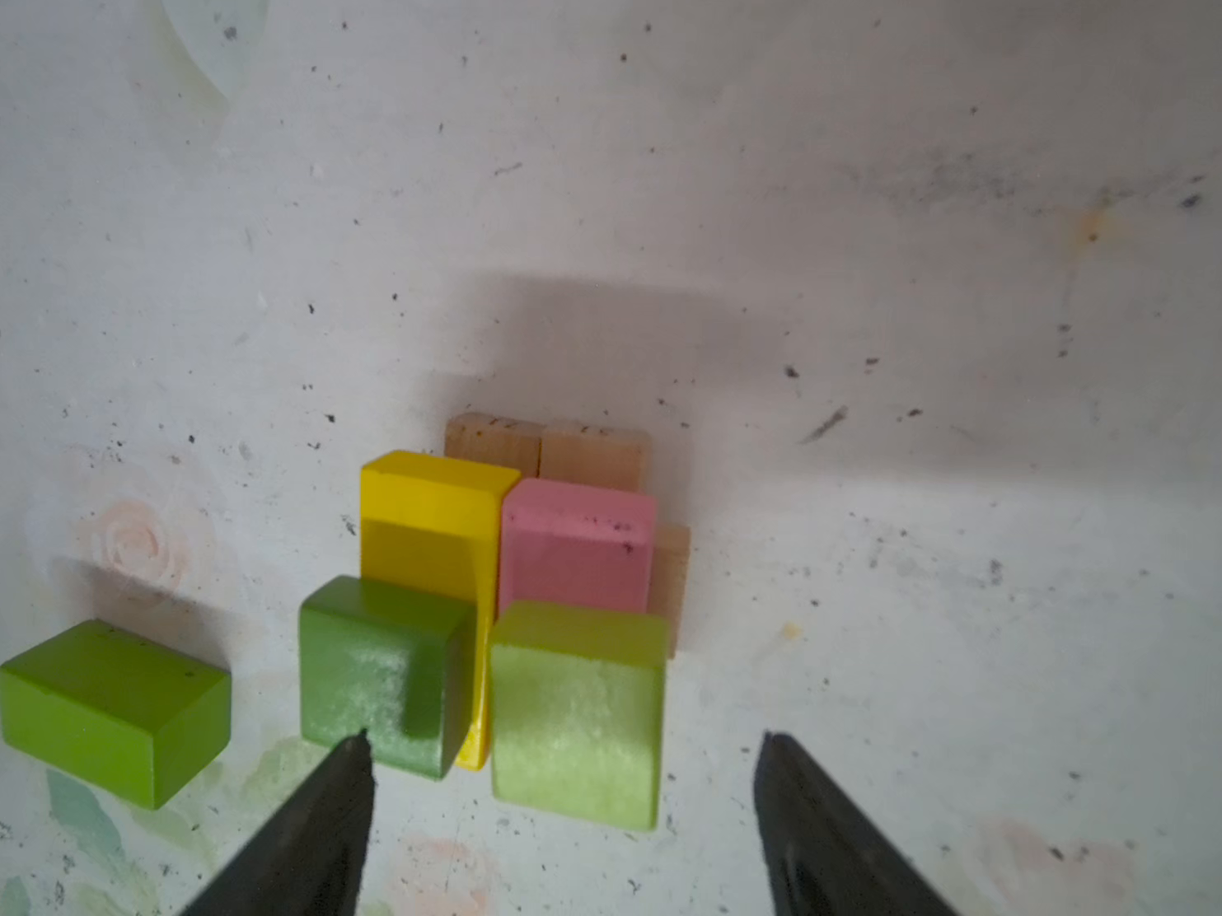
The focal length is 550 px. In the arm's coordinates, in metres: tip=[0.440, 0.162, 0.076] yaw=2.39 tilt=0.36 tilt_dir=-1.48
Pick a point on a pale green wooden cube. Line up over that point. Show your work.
Pale green wooden cube: pixel (576, 715)
Going straight down, the gripper lands at: (559, 767)
Error right in the image ≈ 0.003 m
Error up in the image ≈ 0.010 m
Image right, in the arm's axes = (cos(yaw), sin(yaw)) = (cos(2.39), sin(2.39)) = (-0.731, 0.683)
Image up, in the arm's axes = (-sin(yaw), cos(yaw)) = (-0.683, -0.731)
Move = error right × image right + error up × image up = 0.003 × (-0.731, 0.683) + 0.010 × (-0.683, -0.731) = (-0.009, -0.005) m
New position = tip + move = (0.440, 0.162) + (-0.009, -0.005) = (0.431, 0.157) m
Distance to move = √((-0.009)² + (-0.005)²) = 0.010 m
Lined up to begin with (within 0.02 m)? 0.010 < 0.02, so yes
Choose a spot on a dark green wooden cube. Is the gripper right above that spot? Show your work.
Dark green wooden cube: pixel (381, 671)
Going straight down, the gripper lands at: (559, 767)
Error right in the image ≈ -0.033 m
Error up in the image ≈ 0.012 m
Image right, in the arm's axes = (cos(yaw), sin(yaw)) = (cos(2.39), sin(2.39)) = (-0.731, 0.683)
Image up, in the arm's axes = (-sin(yaw), cos(yaw)) = (-0.683, -0.731)
Move = error right × image right + error up × image up = -0.033 × (-0.731, 0.683) + 0.012 × (-0.683, -0.731) = (0.016, -0.031) m
New position = tip + move = (0.440, 0.162) + (0.016, -0.031) = (0.456, 0.131) m
Distance to move = √(0.016² + (-0.031)²) = 0.035 m
Lined up (within 0.02 m)? 0.035 ≥ 0.02, so no
